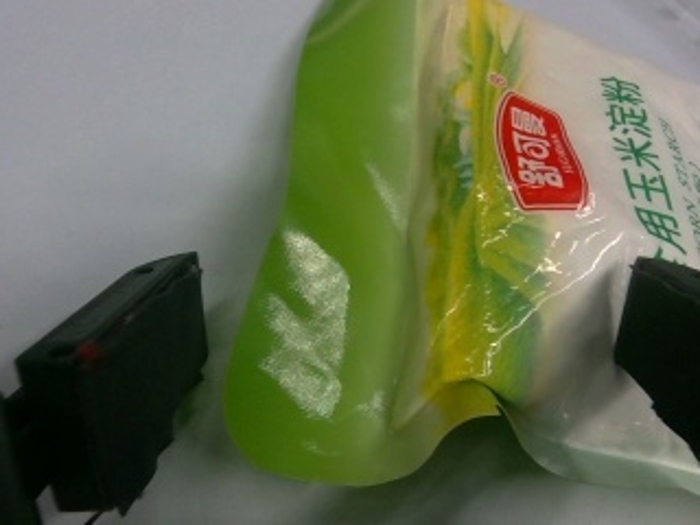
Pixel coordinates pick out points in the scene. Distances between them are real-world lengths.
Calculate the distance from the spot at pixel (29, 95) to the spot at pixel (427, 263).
108 mm
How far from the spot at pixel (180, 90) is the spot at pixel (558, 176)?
103 mm
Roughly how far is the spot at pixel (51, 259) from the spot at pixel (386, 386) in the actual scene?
77 mm
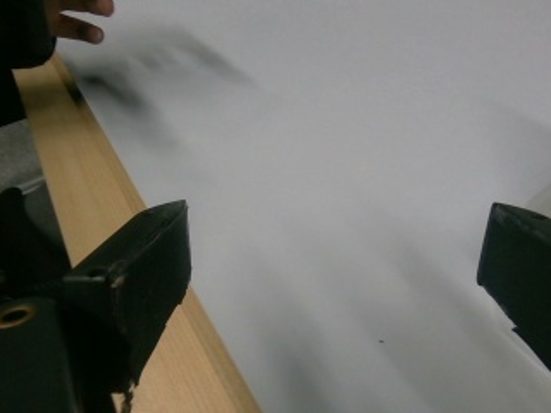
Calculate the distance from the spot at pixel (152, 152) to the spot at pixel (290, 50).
176 mm
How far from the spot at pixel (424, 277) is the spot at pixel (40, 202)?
307 mm
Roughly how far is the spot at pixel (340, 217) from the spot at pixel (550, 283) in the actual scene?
150 mm
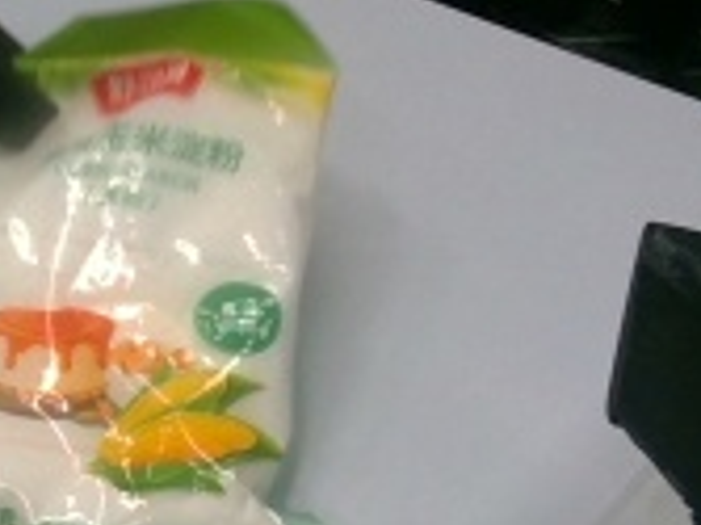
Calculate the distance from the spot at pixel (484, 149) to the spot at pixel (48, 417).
272 mm
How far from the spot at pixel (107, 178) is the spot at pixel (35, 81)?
46 mm
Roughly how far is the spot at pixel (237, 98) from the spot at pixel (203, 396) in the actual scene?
110 mm
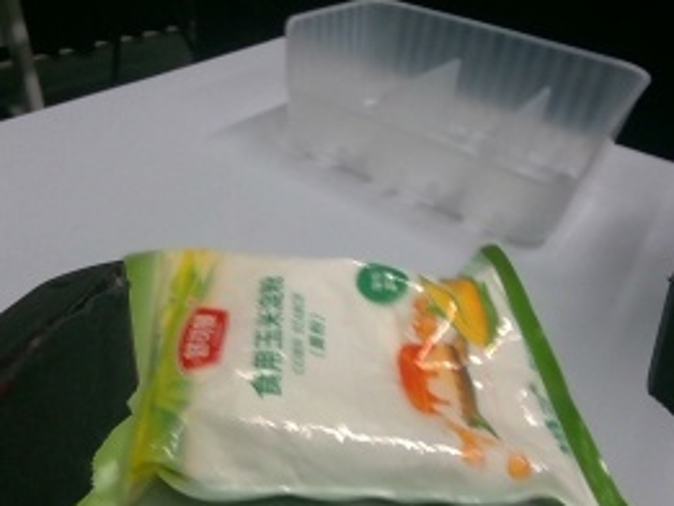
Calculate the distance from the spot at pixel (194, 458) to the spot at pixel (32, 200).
245 mm
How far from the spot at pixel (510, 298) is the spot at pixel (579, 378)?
55 mm
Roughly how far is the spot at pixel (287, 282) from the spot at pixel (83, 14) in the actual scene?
2476 mm
